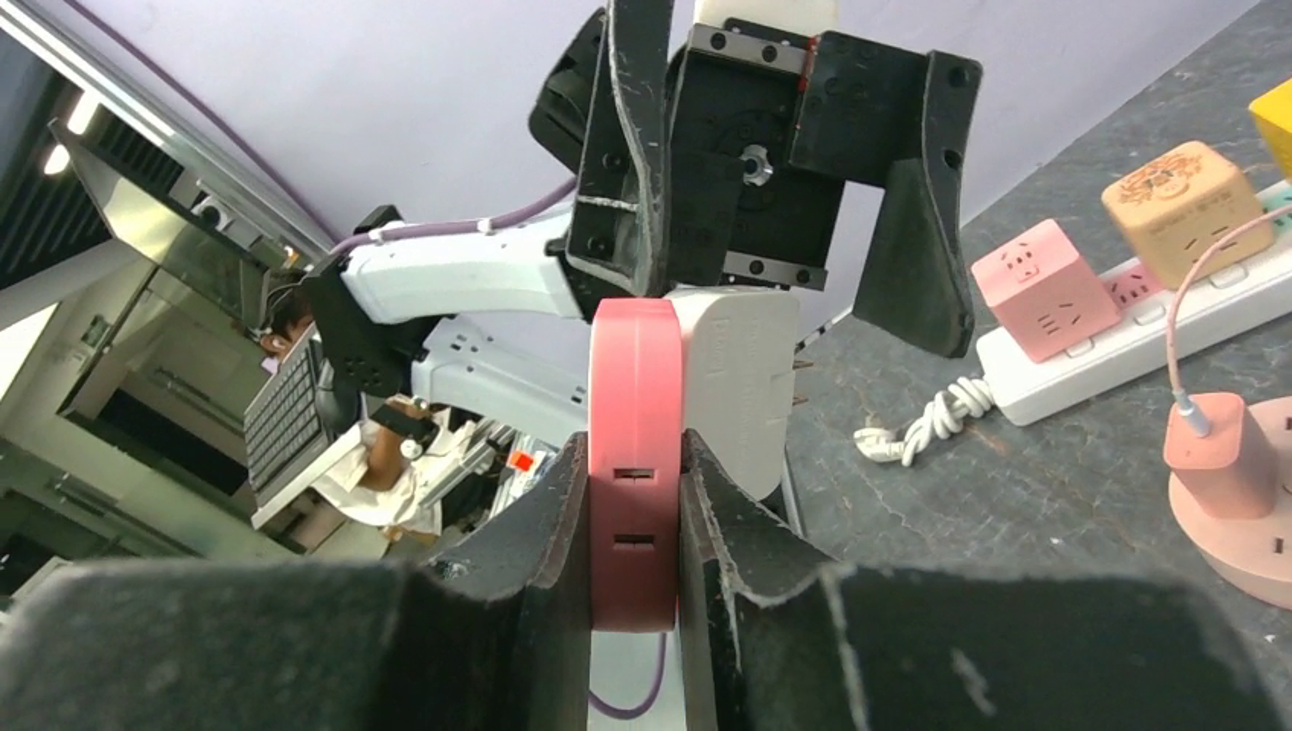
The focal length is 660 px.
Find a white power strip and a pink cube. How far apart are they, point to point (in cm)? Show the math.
White power strip: pixel (1129, 343), depth: about 40.4 cm
Pink cube: pixel (1050, 280), depth: about 40.8 cm
Difference in the image plane: about 6.1 cm
Depth difference = 40.8 - 40.4 = 0.4 cm
Distance = sqrt(difference in the image plane^2 + depth difference^2) = sqrt(6.1^2 + 0.4^2) = 6.1 cm
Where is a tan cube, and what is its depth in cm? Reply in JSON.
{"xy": [1193, 206], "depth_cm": 36.7}
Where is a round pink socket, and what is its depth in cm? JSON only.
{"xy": [1259, 552], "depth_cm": 28.9}
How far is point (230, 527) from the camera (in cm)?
454.9
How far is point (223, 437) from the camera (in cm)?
449.8
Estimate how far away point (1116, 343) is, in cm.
41.1
